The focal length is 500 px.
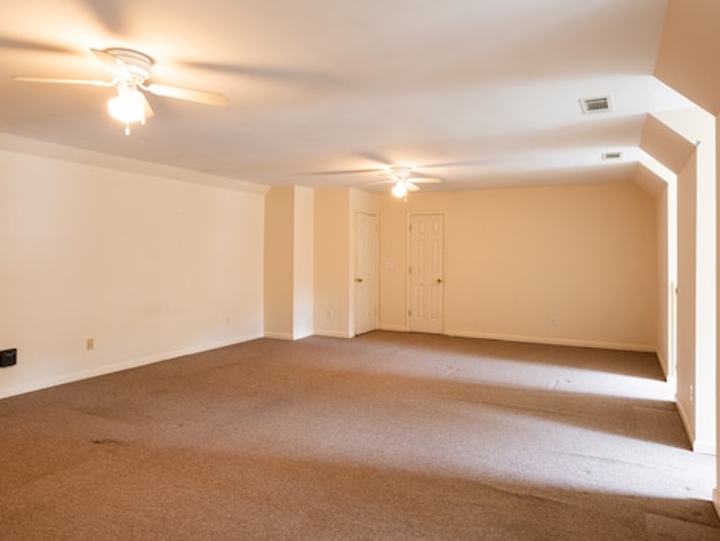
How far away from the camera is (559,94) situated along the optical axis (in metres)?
3.62

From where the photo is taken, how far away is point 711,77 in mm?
2643

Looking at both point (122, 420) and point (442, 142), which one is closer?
point (122, 420)

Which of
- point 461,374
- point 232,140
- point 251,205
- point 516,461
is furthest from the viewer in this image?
point 251,205

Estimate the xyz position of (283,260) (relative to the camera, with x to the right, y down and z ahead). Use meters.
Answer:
(-1.28, -0.16, 8.13)

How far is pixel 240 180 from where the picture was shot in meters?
7.32

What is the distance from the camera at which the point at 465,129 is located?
14.9ft

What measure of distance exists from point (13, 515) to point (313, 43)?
9.85 ft

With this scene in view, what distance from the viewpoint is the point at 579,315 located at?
8.20m

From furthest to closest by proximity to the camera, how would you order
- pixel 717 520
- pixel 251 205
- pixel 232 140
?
1. pixel 251 205
2. pixel 232 140
3. pixel 717 520

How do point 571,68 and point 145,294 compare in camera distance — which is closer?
point 571,68

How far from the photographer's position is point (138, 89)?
3025 millimetres

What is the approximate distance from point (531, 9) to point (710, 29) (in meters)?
0.72

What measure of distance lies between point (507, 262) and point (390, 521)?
6.57 meters

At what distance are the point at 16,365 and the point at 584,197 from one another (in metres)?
7.98

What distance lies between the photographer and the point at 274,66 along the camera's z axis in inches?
117

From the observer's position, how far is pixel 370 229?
9.15 meters

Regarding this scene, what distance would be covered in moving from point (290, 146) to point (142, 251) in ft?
8.01

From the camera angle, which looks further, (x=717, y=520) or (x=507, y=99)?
(x=507, y=99)

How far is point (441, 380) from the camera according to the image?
577cm

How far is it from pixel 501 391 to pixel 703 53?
12.0 feet

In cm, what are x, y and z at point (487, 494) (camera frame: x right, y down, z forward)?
(75, 134, 304)

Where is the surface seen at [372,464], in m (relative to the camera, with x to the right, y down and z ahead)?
(0.08, 1.32, 3.38)
